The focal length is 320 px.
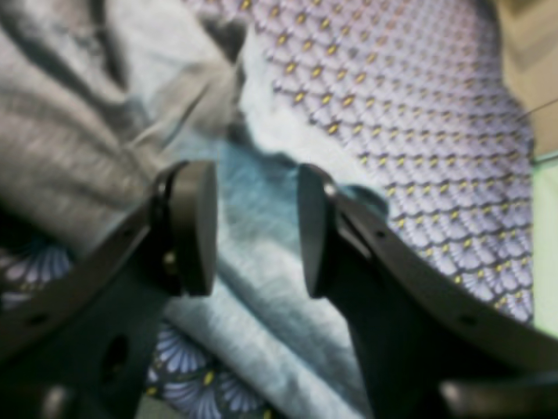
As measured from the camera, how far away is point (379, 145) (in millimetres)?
295

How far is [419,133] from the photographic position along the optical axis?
0.339m

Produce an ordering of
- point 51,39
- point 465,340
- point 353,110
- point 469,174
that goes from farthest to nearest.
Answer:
point 469,174
point 353,110
point 51,39
point 465,340

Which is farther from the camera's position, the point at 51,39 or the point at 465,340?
the point at 51,39

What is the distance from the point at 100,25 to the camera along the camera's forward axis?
5.51 inches

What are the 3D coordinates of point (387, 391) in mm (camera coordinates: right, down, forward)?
(24, 41, 74)

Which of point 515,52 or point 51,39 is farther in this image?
point 515,52

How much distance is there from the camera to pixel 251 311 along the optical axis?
0.485 ft

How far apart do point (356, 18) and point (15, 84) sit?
1.055 feet

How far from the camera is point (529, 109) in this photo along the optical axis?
1.738 ft

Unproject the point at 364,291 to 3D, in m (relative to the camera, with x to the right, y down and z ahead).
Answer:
(0.021, 0.020, 0.080)

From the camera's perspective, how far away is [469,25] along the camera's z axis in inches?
20.48

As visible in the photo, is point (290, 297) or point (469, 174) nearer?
point (290, 297)

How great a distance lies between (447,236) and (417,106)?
143 millimetres

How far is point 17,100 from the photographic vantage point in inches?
4.80

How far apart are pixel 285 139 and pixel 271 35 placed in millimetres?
144

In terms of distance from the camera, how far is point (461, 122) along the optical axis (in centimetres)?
39.0

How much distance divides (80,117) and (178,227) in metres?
0.090

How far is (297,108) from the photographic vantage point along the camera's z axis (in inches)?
9.79

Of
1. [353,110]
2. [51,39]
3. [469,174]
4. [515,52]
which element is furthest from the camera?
[515,52]

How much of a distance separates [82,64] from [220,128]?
0.220 feet

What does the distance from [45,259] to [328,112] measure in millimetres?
222

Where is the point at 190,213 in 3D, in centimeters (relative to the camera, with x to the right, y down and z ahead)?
(-2.3, 0.1, 8.0)
